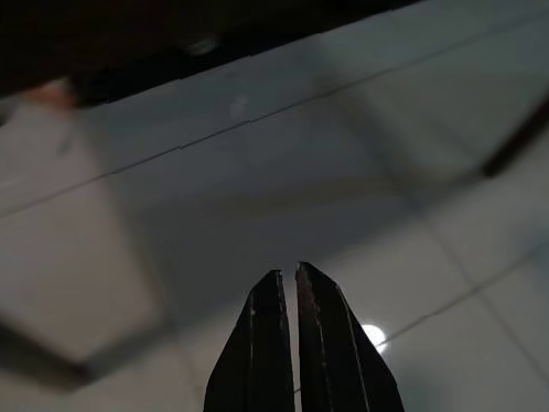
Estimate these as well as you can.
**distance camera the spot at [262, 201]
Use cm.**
85.3

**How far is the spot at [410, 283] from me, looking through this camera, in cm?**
81.4

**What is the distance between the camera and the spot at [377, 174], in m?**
0.906

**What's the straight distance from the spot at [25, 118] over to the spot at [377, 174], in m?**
0.752

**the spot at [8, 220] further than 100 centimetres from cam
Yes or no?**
No.

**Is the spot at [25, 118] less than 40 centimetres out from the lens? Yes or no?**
No.

